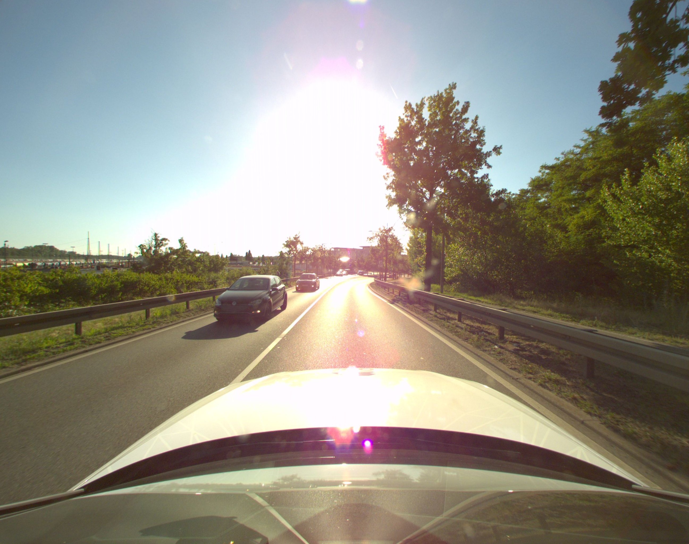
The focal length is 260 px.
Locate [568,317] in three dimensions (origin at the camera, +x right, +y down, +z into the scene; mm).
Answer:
(7156, 1518, 8408)

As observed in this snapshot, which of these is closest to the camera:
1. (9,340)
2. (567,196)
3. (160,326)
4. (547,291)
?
(9,340)

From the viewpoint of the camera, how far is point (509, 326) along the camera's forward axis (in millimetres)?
4650

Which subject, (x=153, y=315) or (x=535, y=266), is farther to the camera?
(x=535, y=266)

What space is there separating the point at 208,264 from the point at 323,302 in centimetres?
1626

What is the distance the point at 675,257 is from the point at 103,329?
699 inches

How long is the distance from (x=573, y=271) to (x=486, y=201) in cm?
843

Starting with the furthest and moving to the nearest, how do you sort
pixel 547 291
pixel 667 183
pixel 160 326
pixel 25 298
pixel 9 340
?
pixel 547 291 → pixel 667 183 → pixel 25 298 → pixel 160 326 → pixel 9 340

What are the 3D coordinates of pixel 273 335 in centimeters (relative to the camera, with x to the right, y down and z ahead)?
(-187, 158, 636)

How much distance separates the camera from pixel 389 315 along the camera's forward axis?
8965 mm

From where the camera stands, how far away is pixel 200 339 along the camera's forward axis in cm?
595

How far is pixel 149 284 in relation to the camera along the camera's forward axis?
13.1m

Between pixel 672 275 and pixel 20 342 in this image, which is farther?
pixel 672 275

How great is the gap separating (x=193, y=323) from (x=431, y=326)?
712 centimetres

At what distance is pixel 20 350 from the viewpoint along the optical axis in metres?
4.52

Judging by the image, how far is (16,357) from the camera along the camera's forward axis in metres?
4.35

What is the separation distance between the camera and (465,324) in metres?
6.85

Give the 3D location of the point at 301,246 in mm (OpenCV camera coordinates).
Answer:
(-6937, -3476, 37426)

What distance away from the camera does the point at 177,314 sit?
861 cm

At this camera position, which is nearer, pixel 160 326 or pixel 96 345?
pixel 96 345

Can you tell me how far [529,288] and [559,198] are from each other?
7821 millimetres

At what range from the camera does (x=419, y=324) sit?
7275mm

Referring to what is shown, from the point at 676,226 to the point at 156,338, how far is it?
59.1 feet
